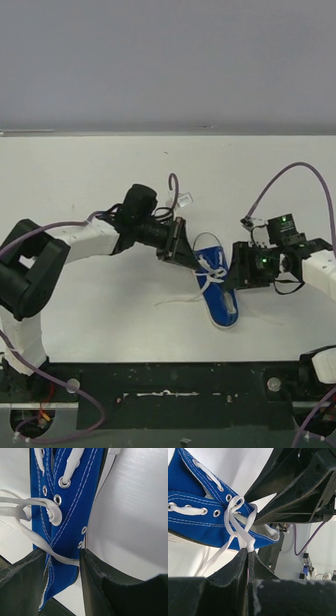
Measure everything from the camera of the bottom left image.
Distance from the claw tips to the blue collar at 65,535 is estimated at 0.8 inches.
